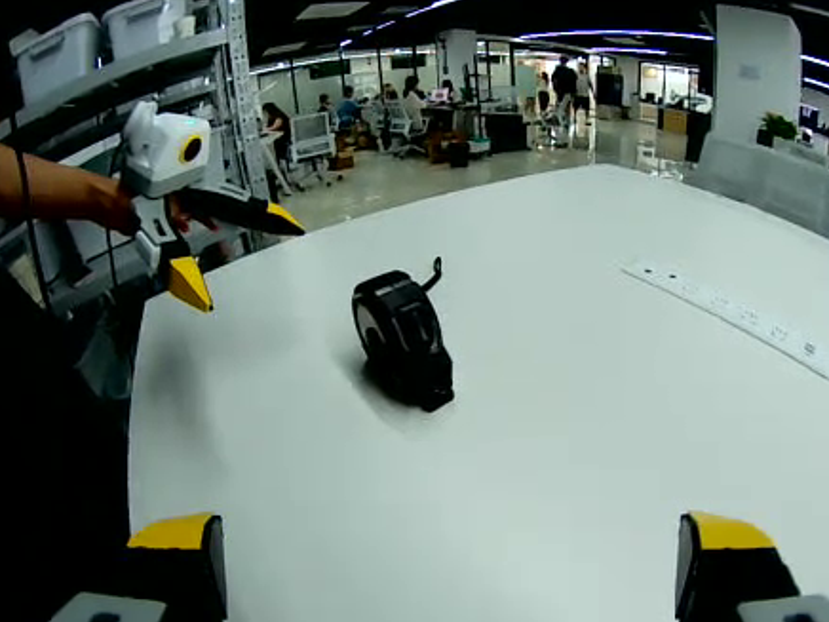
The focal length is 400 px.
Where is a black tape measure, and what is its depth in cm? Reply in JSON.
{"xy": [394, 312], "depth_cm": 27.8}
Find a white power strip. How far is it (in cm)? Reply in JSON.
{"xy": [740, 316], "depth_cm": 37.2}
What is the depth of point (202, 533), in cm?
8.4
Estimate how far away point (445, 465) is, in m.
0.257
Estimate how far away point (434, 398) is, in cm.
29.9
